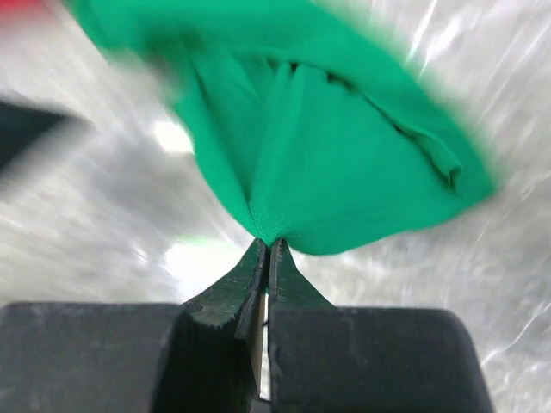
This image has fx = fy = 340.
<question>Depth to the cloth at pixel (x=301, y=155), please. (Unit: metres)</question>
<answer>Close to 0.364m.</answer>
<question>Between point (x=82, y=95) and point (x=448, y=20), which is nearer the lens?</question>
<answer>Point (x=448, y=20) is the nearer one.</answer>
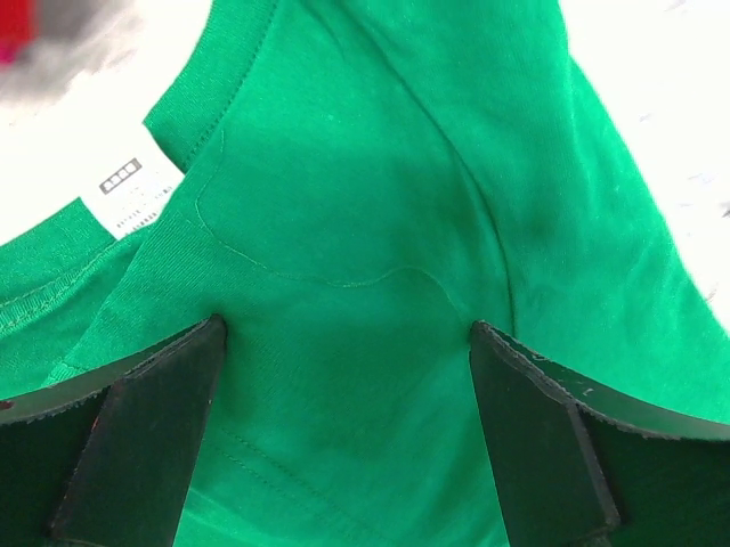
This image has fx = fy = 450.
<question>Depth to the green cloth at pixel (x=376, y=171), please. (Unit: metres)</question>
<answer>Close to 0.149m.</answer>
<question>Between point (x=17, y=305) and point (x=624, y=160), which is nearer the lens?</question>
<answer>Point (x=17, y=305) is the nearer one.</answer>
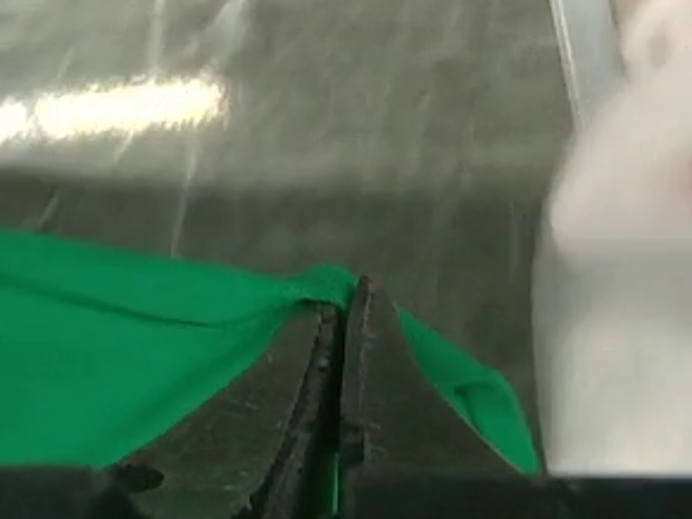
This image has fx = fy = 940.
<question>Depth to point (x=236, y=72), please. (Unit: metres)</question>
<answer>Close to 0.338m.</answer>
<question>Between point (x=248, y=389) and point (x=495, y=263), which is nearer the lens?</question>
<answer>Point (x=248, y=389) is the nearer one.</answer>
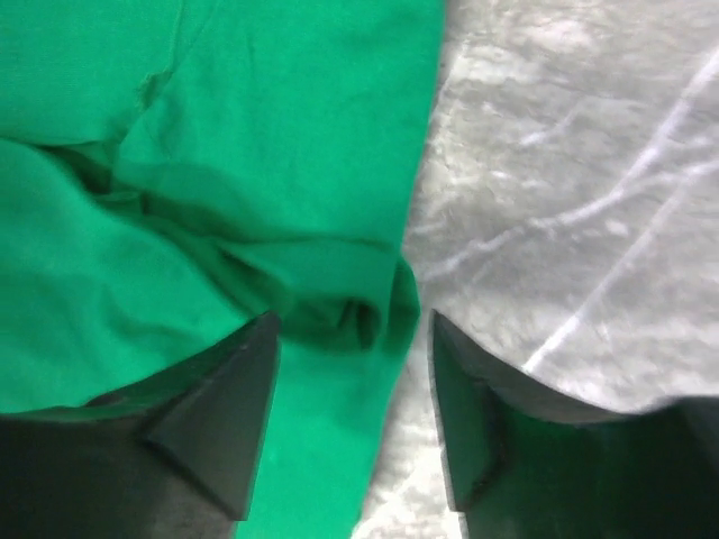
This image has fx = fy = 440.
<question>Depth to the green t-shirt at pixel (x=225, y=191), please. (Unit: metres)</question>
<answer>Close to 0.166m.</answer>
<question>Between point (x=165, y=403) and point (x=36, y=139), which is nearer the lens?</question>
<answer>Point (x=165, y=403) is the nearer one.</answer>
